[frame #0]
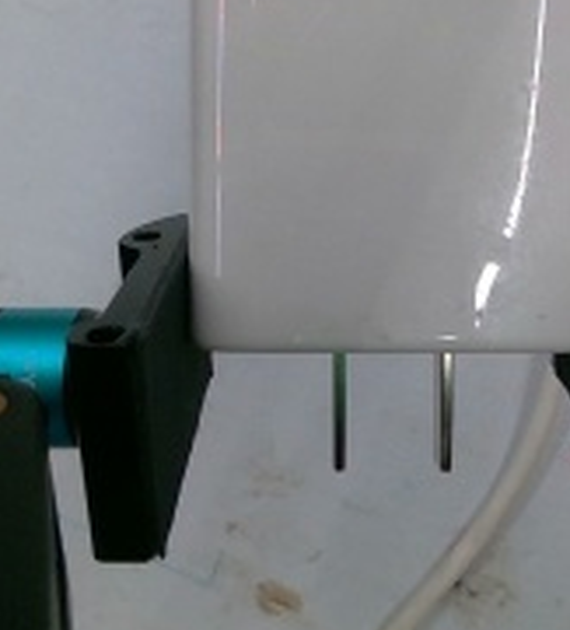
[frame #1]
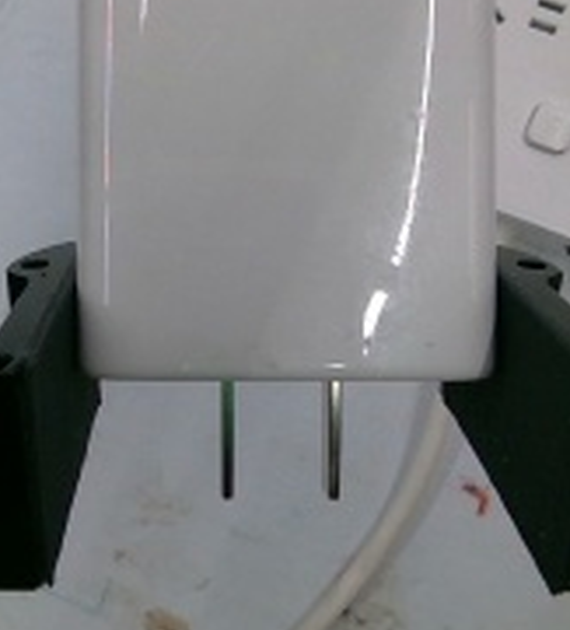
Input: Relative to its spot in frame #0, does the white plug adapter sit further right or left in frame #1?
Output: Left
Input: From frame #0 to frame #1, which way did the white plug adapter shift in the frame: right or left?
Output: Left
